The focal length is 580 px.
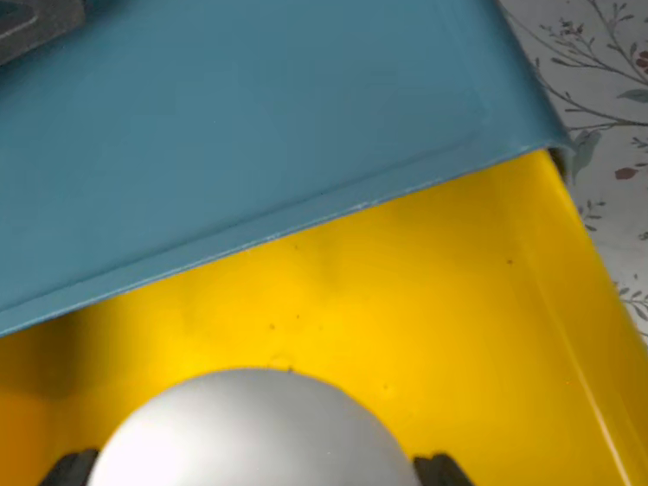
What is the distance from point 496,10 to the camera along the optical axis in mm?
138

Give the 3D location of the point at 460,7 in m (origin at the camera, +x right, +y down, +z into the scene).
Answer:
(0.032, -0.053, 0.138)

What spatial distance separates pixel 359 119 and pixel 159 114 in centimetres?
5.7

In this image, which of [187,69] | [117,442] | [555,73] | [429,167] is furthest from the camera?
[555,73]

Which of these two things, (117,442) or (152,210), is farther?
(152,210)

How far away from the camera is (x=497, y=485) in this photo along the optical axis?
16.7 centimetres

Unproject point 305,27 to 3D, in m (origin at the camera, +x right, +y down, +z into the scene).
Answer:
(-0.005, -0.054, 0.149)

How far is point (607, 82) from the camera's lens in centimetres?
35.3

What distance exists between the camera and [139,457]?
0.080 m

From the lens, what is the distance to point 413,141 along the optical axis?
0.132m

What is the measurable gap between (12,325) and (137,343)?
6.7 centimetres

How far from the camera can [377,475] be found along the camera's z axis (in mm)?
82

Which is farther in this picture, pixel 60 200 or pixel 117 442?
pixel 60 200

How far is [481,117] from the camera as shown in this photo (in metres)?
0.129

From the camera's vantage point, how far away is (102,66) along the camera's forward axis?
16.7cm

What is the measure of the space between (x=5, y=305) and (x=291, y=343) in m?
0.088

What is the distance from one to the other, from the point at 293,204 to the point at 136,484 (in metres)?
0.070

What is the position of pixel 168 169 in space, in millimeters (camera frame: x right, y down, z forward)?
(-42, -18, 150)

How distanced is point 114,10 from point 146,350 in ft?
0.366

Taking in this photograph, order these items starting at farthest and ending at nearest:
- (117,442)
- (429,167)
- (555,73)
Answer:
(555,73), (429,167), (117,442)

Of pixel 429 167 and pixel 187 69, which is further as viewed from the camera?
pixel 187 69

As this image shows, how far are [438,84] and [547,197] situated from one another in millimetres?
34

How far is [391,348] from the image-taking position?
0.612 feet
